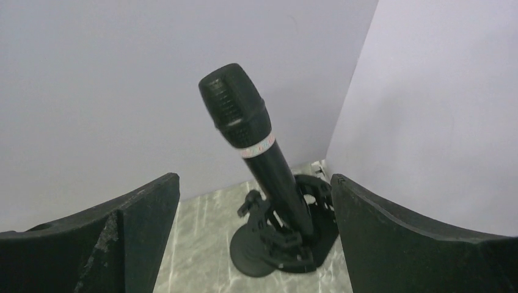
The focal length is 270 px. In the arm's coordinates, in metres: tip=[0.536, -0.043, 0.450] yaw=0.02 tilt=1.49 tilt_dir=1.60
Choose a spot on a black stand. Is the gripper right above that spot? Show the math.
Black stand: at (270, 248)
Where the gripper would land: (262, 245)
Error right in the image ≈ 0.008 m
Error up in the image ≈ -0.003 m
Image right, in the arm's axes = (cos(yaw), sin(yaw)) = (cos(0.02), sin(0.02)) = (1.000, 0.020)
Image up, in the arm's axes = (-sin(yaw), cos(yaw)) = (-0.020, 1.000)
Move = error right × image right + error up × image up = 0.008 × (1.000, 0.020) + (-0.003) × (-0.020, 1.000) = (0.008, -0.003) m
New position = tip + move = (0.536, -0.043) + (0.008, -0.003) = (0.544, -0.046) m
Distance to move = √(0.008² + (-0.003)²) = 0.009 m
Lined up (within 0.02 m)? 0.009 < 0.02, so yes
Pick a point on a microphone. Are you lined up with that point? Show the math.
Microphone: at (233, 100)
Where the gripper would land: (262, 245)
Error right in the image ≈ -0.019 m
Error up in the image ≈ 0.071 m
Image right, in the arm's axes = (cos(yaw), sin(yaw)) = (cos(0.02), sin(0.02)) = (1.000, 0.020)
Image up, in the arm's axes = (-sin(yaw), cos(yaw)) = (-0.020, 1.000)
Move = error right × image right + error up × image up = -0.019 × (1.000, 0.020) + 0.071 × (-0.020, 1.000) = (-0.020, 0.071) m
New position = tip + move = (0.536, -0.043) + (-0.020, 0.071) = (0.516, 0.028) m
Distance to move = √((-0.020)² + 0.071²) = 0.074 m
Lined up (within 0.02 m)? 0.074 ≥ 0.02, so no
